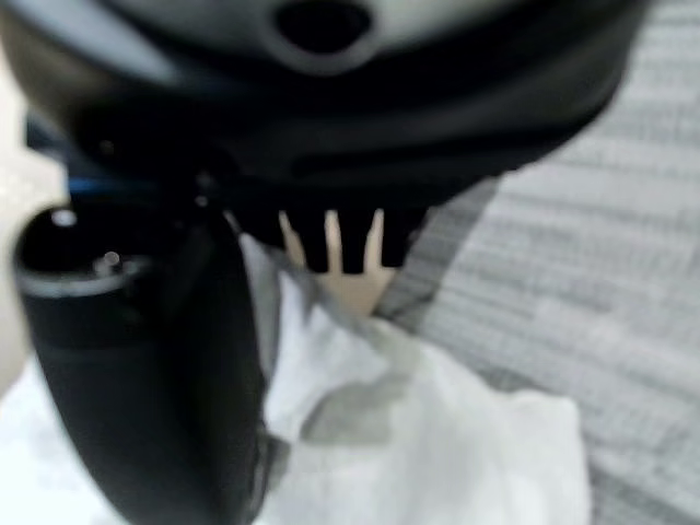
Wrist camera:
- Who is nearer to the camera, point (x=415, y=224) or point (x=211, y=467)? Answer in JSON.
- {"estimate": "point (x=211, y=467)"}
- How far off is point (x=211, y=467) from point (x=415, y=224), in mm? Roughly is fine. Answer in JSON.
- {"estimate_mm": 97}
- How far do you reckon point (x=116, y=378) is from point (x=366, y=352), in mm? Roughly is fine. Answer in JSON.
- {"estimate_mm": 89}
